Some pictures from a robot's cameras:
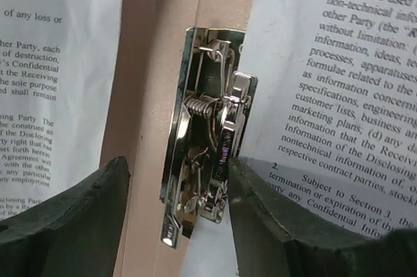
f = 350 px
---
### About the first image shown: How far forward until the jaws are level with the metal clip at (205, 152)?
7mm

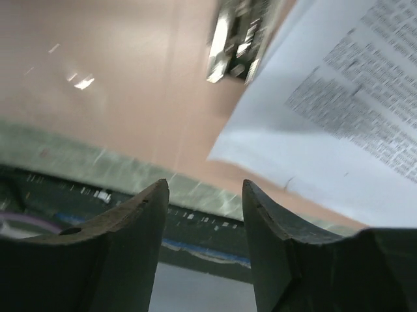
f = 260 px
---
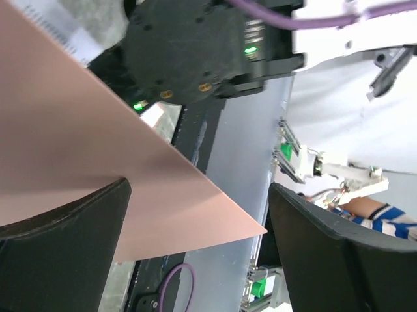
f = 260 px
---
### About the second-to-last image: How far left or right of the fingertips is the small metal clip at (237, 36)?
20mm to the right

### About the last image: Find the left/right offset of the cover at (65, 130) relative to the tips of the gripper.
60mm to the left

